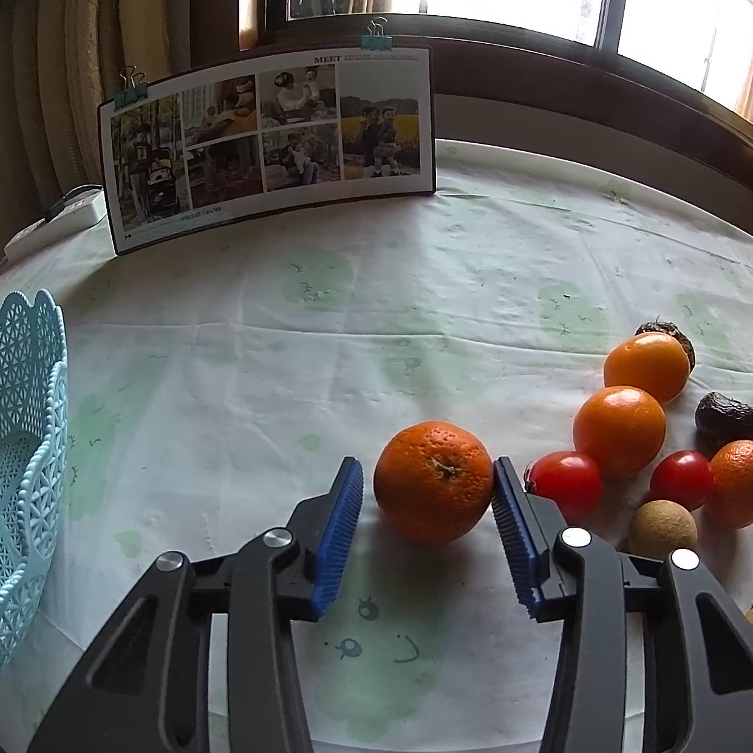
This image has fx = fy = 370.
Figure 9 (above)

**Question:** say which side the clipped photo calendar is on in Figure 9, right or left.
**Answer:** Left

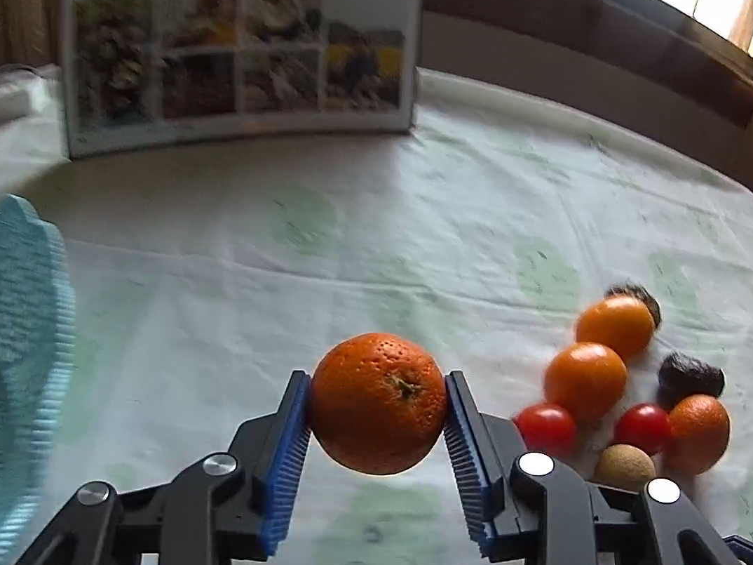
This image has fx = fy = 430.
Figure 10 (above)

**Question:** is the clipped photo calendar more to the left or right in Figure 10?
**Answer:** Left

